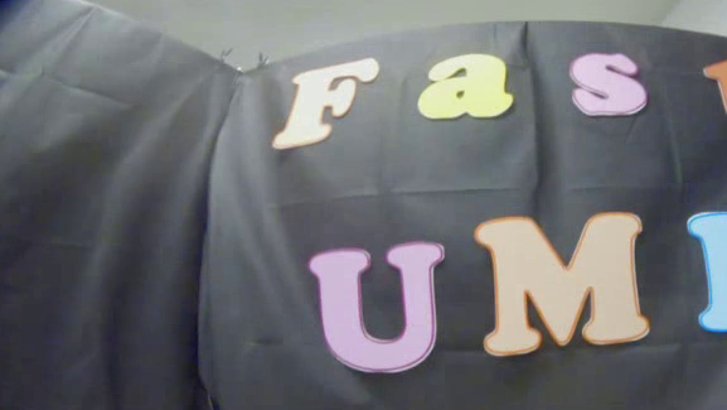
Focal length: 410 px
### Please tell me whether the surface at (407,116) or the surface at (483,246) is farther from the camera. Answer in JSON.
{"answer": "surface at (407,116)"}

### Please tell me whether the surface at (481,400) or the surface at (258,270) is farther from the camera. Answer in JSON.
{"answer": "surface at (258,270)"}

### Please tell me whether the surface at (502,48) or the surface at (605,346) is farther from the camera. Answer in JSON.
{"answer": "surface at (502,48)"}

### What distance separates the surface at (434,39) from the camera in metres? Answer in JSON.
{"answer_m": 1.084}

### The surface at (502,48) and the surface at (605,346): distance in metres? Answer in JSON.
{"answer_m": 0.880}

